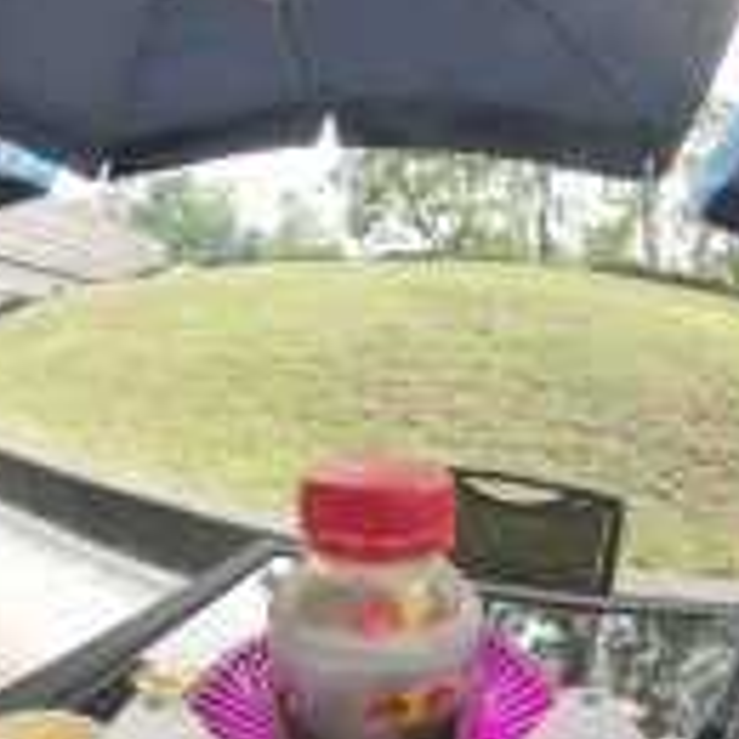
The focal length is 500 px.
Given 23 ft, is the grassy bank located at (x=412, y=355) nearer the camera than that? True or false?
True

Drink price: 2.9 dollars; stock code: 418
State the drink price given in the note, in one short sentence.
The drink price is 2.9 dollars.

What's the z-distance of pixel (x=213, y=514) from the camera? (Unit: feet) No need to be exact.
About 7 ft

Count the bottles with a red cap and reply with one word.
One

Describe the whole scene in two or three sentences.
A clear bottle with a red cap stands in front of a bright pink slatted basket at a dark, glossy outdoor table, with a black chair behind it. Beyond a low wall, a grassy slope rises towards a line of trees. A dark umbrella canopy spreads across the top of the view.

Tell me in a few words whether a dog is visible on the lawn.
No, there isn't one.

